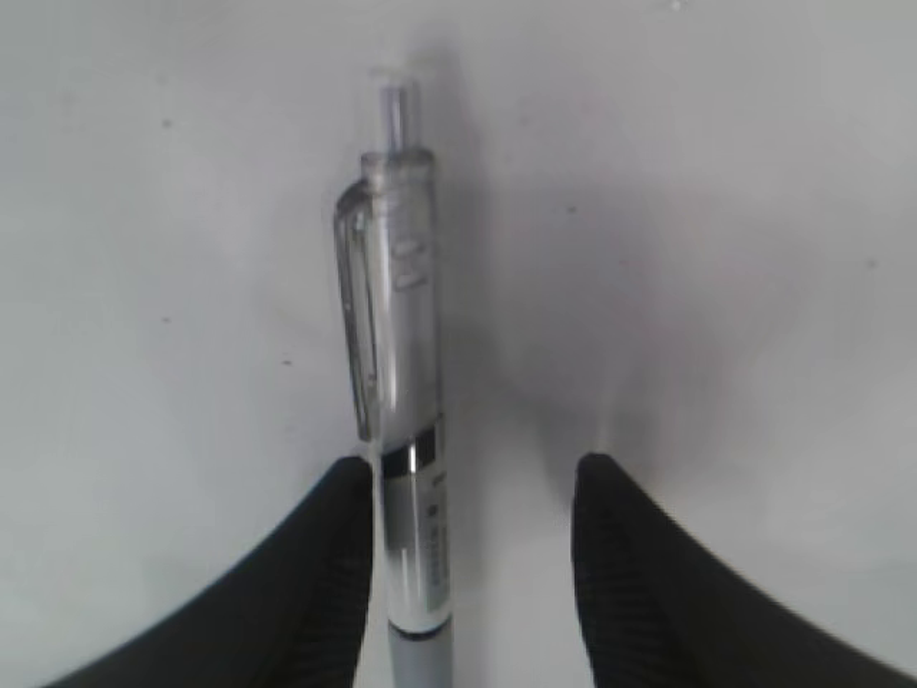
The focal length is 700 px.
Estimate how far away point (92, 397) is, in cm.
12.2
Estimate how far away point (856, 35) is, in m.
0.100
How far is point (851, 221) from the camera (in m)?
0.109
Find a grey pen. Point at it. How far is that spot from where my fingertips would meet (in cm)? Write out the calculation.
Where the fingertips would meet: pixel (472, 506), depth ≈ 12.0 cm
Grey pen: pixel (387, 214), depth ≈ 10.4 cm
Ahead = object depth - fingertip depth = 10.4 - 12.0 = -1.6 cm
Right of the fingertips ≈ -1.3 cm
Down from the fingertips ≈ -4.7 cm
Straight-line distance = √(ahead² + right² + down²) = √((-1.6)² + (-1.3)² + (-4.7)²) = 5.1 cm
